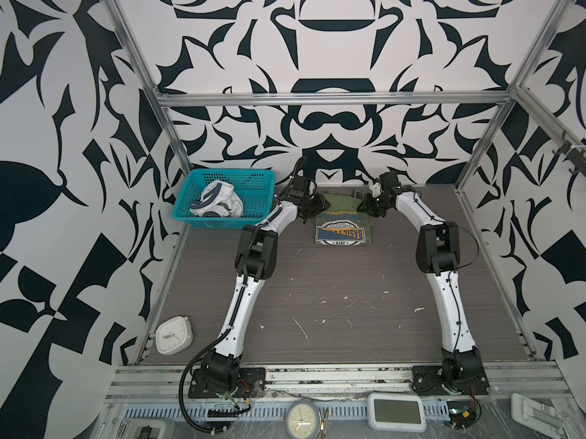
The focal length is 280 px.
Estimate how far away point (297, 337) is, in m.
0.836
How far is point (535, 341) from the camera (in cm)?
85.8
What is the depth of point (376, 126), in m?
1.064
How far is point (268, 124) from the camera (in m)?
1.054
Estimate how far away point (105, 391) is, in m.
0.737
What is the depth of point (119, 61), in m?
0.810
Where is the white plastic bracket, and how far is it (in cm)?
(527, 412), 68.8 cm
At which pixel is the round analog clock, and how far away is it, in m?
(302, 416), 0.669 m
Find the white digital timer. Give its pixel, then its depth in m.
(386, 412), 0.673 m
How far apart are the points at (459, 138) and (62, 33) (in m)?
1.232
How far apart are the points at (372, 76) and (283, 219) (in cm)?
56.1
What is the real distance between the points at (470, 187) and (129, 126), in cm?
132.5
